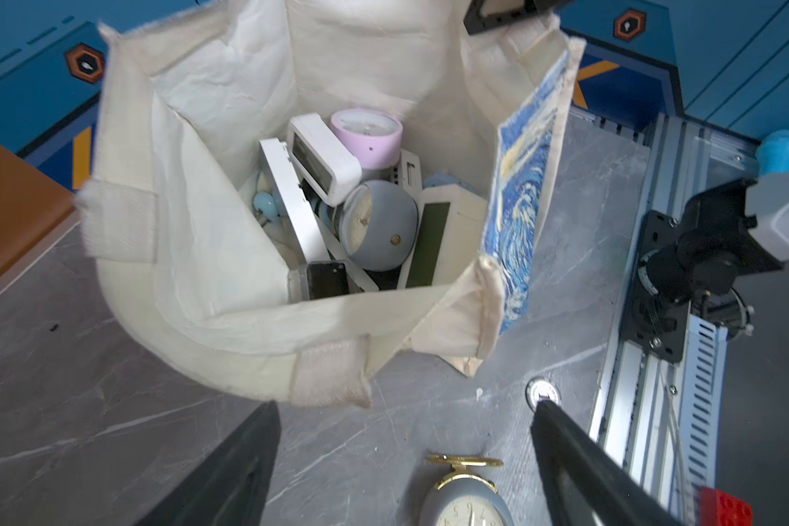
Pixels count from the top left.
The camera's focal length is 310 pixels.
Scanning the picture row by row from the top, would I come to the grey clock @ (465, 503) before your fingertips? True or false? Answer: False.
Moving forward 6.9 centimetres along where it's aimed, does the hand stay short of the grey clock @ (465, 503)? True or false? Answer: True.
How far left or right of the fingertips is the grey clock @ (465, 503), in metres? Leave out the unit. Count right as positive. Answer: 0.050
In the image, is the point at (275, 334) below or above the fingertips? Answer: Above.
